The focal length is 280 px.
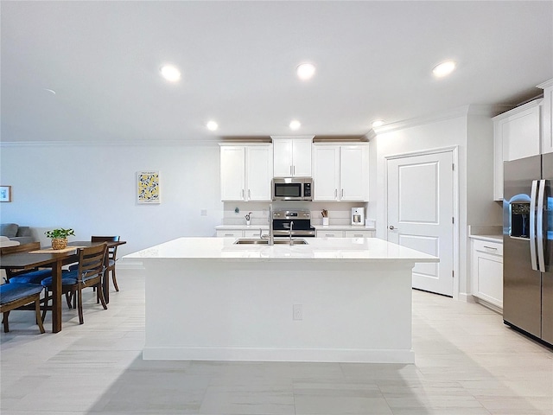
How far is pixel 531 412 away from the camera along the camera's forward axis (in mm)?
1646

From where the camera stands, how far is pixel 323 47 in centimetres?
209

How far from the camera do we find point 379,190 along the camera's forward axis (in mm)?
4383

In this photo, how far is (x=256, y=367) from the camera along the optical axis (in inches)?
82.1

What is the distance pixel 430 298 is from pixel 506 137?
2.18 m

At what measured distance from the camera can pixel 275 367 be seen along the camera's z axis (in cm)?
209

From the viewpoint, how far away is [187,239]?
2818mm

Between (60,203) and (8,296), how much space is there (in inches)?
137

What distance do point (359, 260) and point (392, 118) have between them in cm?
271

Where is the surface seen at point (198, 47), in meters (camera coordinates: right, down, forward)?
(-0.60, -1.21, 2.10)

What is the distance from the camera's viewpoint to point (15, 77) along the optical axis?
2.59 m

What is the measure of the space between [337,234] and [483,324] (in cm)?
216

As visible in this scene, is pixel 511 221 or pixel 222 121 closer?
pixel 511 221

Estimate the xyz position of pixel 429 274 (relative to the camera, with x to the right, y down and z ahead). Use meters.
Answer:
(2.12, 0.93, 3.83)

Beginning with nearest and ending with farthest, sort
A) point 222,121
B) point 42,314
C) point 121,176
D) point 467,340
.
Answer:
point 467,340 < point 42,314 < point 222,121 < point 121,176

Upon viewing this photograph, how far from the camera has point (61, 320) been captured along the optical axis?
289 centimetres

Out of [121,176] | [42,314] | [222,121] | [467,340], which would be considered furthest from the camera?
[121,176]

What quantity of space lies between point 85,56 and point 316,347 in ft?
9.76

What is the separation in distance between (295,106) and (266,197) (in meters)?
1.84

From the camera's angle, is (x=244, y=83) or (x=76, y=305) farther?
(x=76, y=305)

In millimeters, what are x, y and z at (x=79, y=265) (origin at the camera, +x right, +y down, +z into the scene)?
(-2050, 606, 2863)

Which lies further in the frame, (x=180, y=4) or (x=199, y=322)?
(x=199, y=322)

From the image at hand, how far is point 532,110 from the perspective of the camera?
9.46ft
